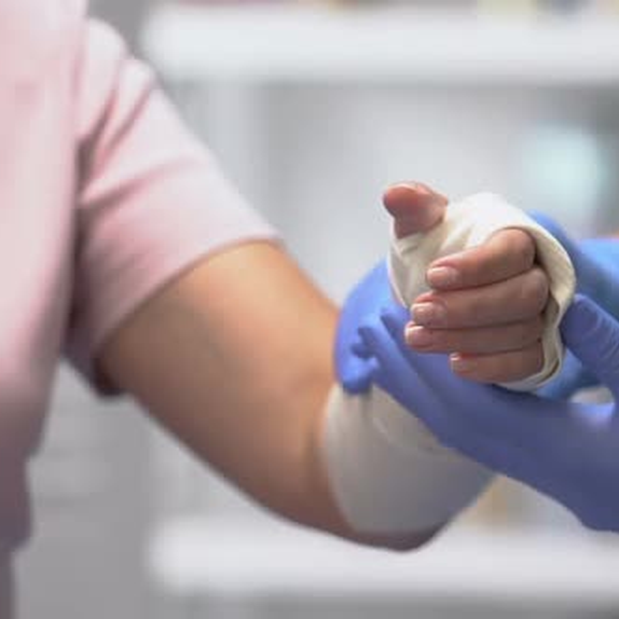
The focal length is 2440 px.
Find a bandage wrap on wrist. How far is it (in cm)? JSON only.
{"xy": [388, 433], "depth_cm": 107.5}
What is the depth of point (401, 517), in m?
1.12
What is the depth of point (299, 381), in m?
1.12
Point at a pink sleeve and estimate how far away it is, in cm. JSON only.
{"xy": [138, 198], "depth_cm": 112.4}
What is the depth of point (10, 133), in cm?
110.4
